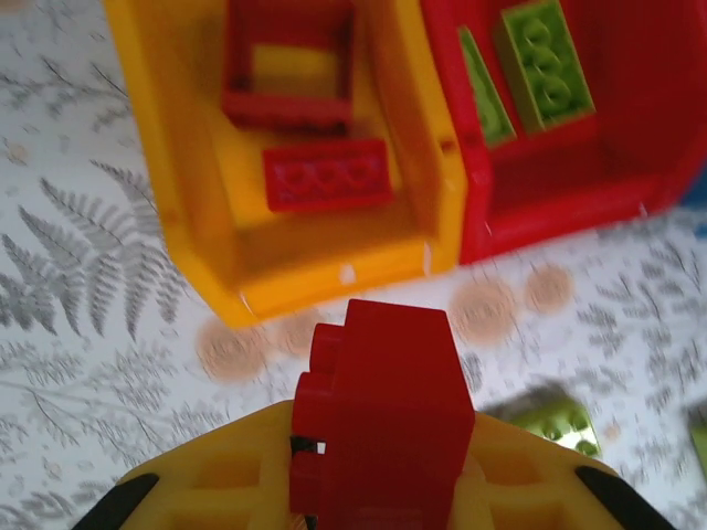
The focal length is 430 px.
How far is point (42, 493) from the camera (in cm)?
24.3
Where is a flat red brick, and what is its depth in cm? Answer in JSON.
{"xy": [328, 175], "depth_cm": 22.3}
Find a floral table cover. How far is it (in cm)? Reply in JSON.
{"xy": [90, 276], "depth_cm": 24.0}
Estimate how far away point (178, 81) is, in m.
0.200
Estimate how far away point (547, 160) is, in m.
0.250
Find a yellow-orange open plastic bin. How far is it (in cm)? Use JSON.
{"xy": [188, 199], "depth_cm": 17.5}
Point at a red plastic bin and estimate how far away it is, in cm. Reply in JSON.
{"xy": [664, 133], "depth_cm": 21.2}
